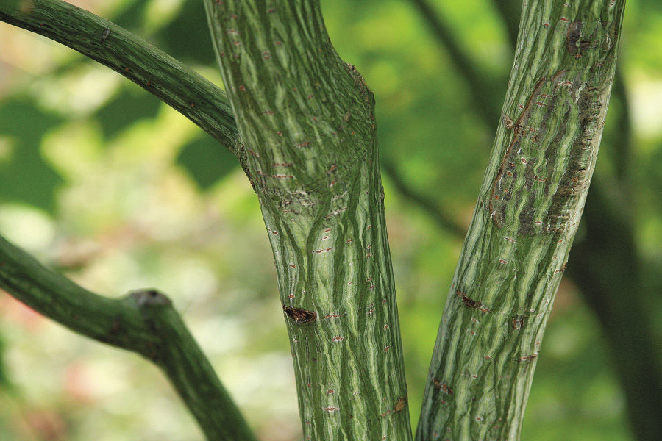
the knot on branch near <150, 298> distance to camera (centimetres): 45.8
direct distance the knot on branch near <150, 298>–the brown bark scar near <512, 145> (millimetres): 204
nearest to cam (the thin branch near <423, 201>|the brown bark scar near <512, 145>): brown bark scar
